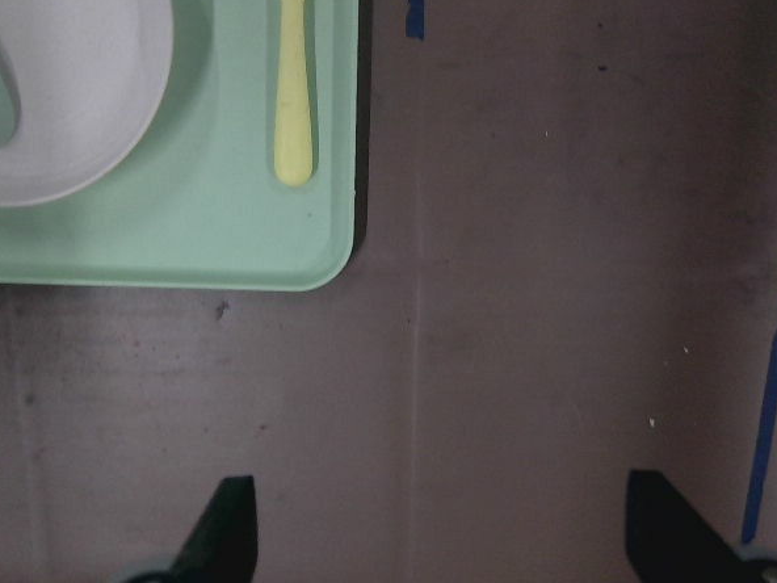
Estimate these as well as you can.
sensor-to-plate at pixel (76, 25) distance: 33.9 cm
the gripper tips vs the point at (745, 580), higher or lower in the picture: higher
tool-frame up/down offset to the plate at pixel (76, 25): up by 17.5 cm
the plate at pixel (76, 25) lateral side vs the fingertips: left
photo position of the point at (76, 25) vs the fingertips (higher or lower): higher
